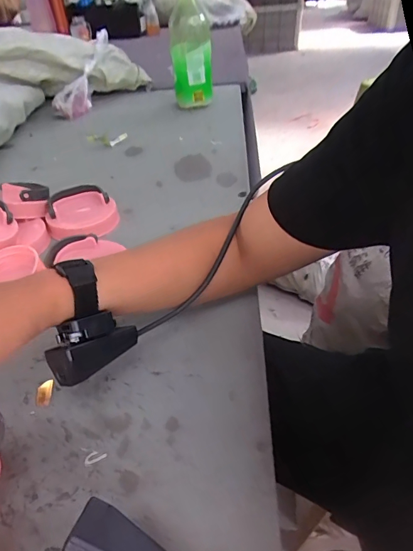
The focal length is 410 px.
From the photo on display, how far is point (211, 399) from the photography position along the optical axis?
1.095 ft

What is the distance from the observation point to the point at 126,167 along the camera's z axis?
2.308 feet

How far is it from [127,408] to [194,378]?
6.2 centimetres

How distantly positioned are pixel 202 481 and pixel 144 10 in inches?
62.37

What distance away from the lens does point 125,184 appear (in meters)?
0.641

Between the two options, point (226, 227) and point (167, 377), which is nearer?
point (167, 377)

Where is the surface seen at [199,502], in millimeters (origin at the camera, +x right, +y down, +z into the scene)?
(-4, 154, 267)

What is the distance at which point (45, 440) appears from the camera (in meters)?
0.306

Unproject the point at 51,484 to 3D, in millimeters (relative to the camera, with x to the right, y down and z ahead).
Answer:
(-110, 149, 278)

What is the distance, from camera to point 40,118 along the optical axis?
0.887m

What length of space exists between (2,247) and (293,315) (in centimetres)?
97.1

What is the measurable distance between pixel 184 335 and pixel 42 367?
136mm

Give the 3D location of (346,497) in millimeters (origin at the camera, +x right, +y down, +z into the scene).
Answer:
(145, 231, 417)

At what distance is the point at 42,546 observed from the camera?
24.6cm

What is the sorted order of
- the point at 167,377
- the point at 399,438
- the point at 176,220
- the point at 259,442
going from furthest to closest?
the point at 176,220
the point at 399,438
the point at 167,377
the point at 259,442

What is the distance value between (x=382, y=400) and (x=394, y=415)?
0.76 inches

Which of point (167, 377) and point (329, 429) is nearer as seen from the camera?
point (167, 377)

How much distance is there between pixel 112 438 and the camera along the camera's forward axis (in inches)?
12.15

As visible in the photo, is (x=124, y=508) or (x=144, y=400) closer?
(x=124, y=508)

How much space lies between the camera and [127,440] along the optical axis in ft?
1.009

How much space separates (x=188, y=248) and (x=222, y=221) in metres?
0.047

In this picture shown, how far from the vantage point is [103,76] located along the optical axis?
0.902 meters

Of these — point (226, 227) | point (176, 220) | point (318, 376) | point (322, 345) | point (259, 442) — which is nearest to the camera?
point (259, 442)
